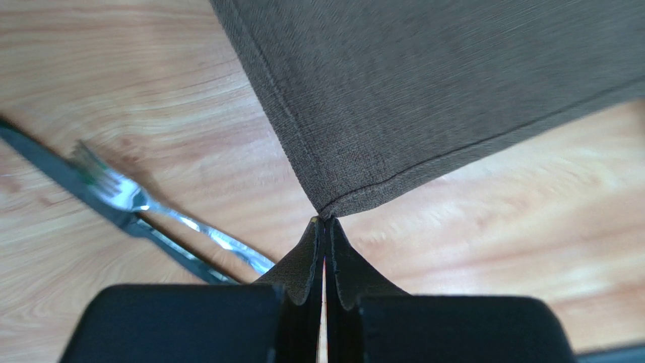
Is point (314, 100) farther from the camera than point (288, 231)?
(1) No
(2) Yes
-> (1)
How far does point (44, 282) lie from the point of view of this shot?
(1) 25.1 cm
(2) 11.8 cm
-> (1)
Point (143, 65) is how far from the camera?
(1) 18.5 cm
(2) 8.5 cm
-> (1)
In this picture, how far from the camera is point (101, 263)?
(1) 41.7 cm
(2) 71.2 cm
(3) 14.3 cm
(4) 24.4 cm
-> (4)
